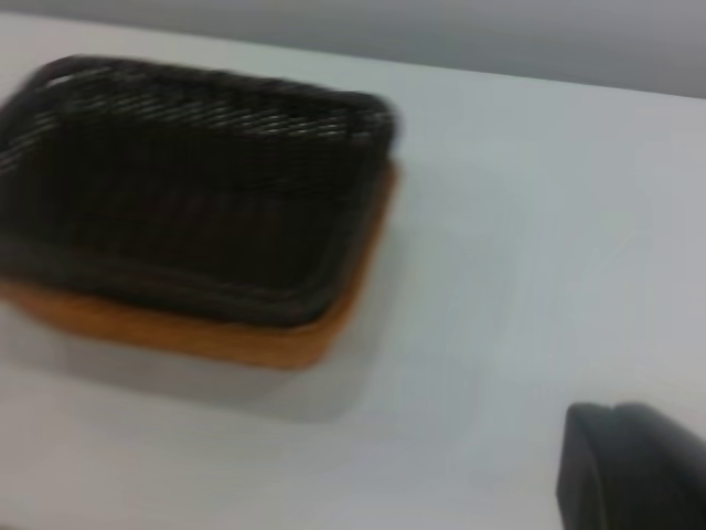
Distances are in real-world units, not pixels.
(1) dist pixel <75, 175> to pixel <591, 473>?
Solution: approximately 53.7 cm
(2) What is the direct line distance between pixel <675, 506> and pixel <635, 493>?
Solution: approximately 0.5 cm
(3) what is distance of pixel <675, 506> to the camera
Solution: approximately 9.1 cm
(4) Is pixel <663, 453> less than 20 cm out from the lens? Write 1 for yes and 0 for no.
Solution: 1
(5) i need the depth for pixel <75, 175>
Solution: approximately 56.2 cm
(6) From where this photo was taken, how far away is pixel <591, 473>?
Solution: approximately 10.8 cm
(7) From the camera, how far is pixel <611, 477>?
Solution: approximately 9.9 cm
